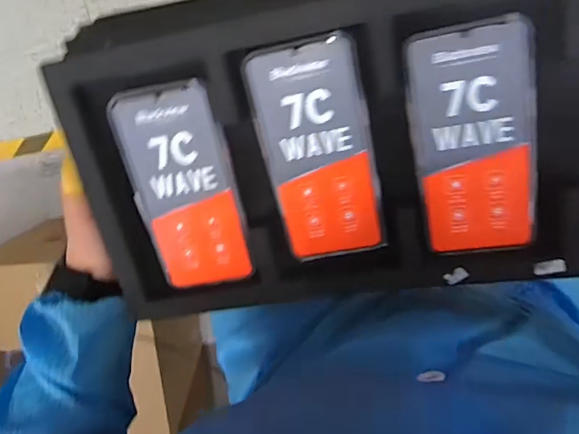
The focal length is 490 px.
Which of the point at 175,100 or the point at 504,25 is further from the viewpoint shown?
the point at 175,100

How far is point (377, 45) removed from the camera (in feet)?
1.07

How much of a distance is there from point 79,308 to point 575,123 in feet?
1.30

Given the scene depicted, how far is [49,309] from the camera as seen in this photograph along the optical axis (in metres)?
0.41

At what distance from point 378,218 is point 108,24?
27.4 cm

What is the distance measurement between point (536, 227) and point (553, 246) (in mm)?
17

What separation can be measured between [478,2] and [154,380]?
2.878 feet

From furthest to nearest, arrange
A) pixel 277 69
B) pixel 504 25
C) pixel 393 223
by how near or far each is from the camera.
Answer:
1. pixel 393 223
2. pixel 277 69
3. pixel 504 25

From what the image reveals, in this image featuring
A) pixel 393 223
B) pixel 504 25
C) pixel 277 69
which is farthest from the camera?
pixel 393 223

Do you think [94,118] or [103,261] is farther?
[103,261]

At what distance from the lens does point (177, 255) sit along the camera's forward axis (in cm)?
40.9

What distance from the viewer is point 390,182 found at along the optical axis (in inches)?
14.61

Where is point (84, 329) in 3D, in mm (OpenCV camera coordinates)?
(-169, 92, 402)

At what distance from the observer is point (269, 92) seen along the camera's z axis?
351 mm

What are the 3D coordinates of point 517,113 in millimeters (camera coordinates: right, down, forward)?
(153, -70, 329)

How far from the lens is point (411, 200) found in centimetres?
37.3

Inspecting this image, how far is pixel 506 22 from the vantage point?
0.31 metres

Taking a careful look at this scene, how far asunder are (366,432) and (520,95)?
0.776 ft

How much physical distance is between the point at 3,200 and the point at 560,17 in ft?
4.51

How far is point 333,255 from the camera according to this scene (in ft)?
1.31

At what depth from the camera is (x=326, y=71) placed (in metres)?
0.34

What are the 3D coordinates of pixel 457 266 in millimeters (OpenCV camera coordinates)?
(129, 38, 378)

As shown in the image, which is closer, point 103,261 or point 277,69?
point 277,69
